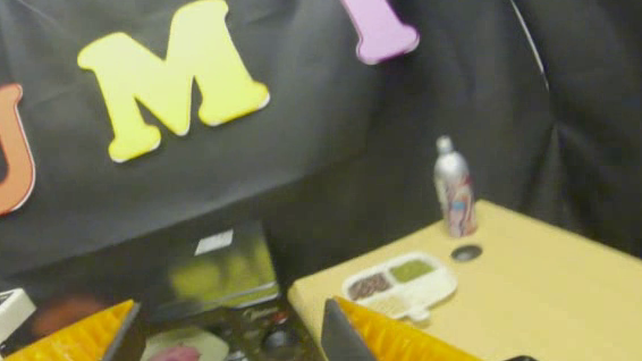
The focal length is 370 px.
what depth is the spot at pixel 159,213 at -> 0.696 m or so.
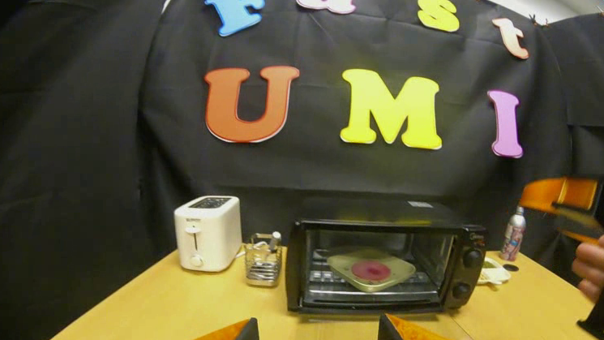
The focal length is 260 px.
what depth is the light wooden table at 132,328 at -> 0.293 m or so.
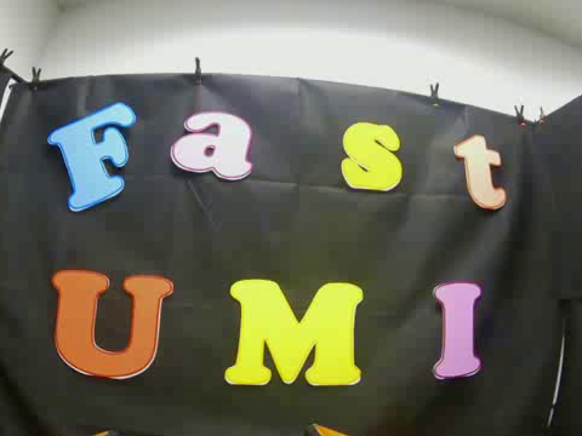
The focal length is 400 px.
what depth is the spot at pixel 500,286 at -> 1.051 m or so.
